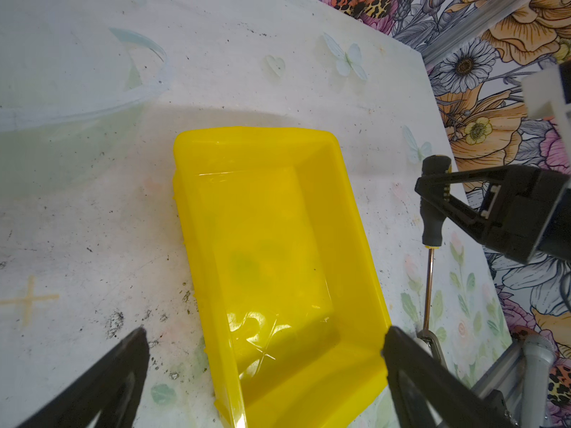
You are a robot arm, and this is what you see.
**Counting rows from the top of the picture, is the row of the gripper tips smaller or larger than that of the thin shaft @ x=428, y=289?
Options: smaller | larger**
larger

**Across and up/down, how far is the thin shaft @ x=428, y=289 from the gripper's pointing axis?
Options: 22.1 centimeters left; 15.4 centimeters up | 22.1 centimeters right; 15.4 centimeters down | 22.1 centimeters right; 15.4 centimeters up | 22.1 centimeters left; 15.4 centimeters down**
22.1 centimeters right; 15.4 centimeters down

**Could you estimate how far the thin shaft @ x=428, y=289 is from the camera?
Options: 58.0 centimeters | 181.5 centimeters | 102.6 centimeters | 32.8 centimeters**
32.8 centimeters

